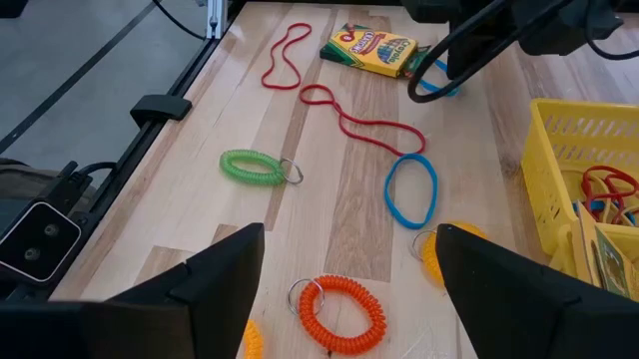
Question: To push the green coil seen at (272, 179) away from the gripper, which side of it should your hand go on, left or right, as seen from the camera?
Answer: Right.

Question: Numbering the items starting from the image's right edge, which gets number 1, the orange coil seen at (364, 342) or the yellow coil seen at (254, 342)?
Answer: The orange coil.

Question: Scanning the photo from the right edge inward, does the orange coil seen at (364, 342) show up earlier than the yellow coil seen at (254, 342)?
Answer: Yes.

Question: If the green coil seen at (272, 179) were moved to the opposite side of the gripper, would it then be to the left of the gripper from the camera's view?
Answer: No.

